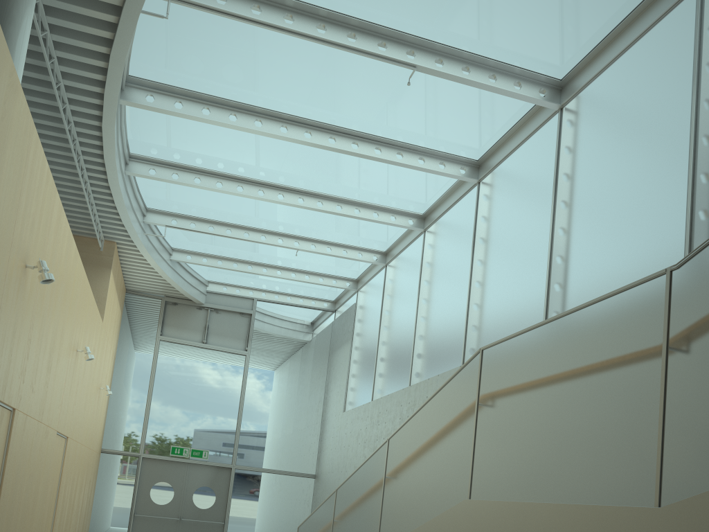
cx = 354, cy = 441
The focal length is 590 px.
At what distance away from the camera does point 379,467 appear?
5.46 metres

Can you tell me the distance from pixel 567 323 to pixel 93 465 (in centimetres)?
1036

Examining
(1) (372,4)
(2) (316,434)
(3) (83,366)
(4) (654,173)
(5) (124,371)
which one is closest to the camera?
(4) (654,173)

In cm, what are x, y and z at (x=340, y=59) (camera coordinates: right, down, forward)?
(-14, -389, 598)

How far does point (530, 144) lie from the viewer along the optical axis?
265 inches

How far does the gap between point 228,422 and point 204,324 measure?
7.54ft

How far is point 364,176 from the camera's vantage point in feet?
27.3

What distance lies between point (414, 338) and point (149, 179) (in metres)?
4.62

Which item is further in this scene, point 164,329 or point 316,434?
point 316,434

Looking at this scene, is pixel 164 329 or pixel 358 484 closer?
pixel 358 484

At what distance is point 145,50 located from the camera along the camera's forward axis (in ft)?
19.7

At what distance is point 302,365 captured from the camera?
1397 centimetres

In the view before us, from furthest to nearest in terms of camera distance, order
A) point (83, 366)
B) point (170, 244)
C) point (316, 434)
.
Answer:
point (316, 434) > point (170, 244) > point (83, 366)

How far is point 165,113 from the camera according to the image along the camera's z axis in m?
6.65

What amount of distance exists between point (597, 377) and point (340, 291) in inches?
444

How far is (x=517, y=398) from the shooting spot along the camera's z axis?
343 cm

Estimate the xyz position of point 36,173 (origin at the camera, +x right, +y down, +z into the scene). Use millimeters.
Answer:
(-2520, -2126, 4658)

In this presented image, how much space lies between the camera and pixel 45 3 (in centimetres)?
480

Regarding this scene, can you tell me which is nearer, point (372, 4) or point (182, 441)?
point (372, 4)

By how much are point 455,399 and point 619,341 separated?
1571 millimetres

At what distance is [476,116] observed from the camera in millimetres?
6808

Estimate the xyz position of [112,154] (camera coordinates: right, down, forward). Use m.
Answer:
(-2.89, -3.43, 7.03)

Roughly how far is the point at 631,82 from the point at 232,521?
1074 centimetres
